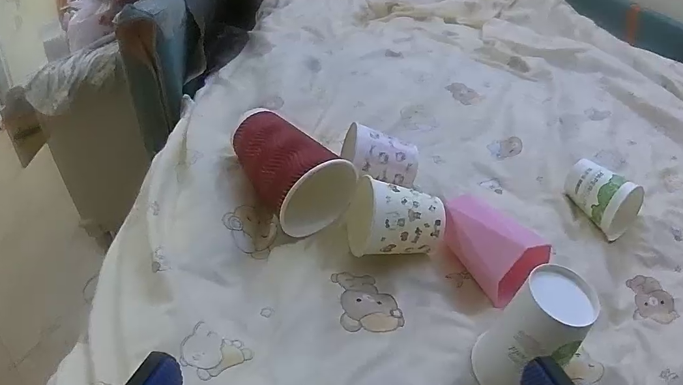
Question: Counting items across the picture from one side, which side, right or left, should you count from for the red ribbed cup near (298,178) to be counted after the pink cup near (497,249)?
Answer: right

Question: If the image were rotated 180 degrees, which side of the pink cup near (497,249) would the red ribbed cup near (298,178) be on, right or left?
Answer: right

